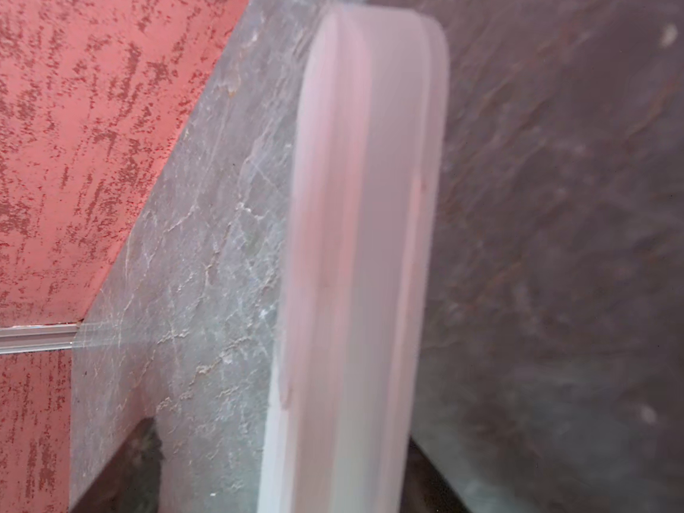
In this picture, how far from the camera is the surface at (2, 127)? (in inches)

9.3 in.

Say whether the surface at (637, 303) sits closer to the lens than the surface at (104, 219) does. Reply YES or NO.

YES.

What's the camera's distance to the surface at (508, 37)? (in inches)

4.0 in.

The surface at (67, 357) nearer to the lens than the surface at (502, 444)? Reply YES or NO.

NO.

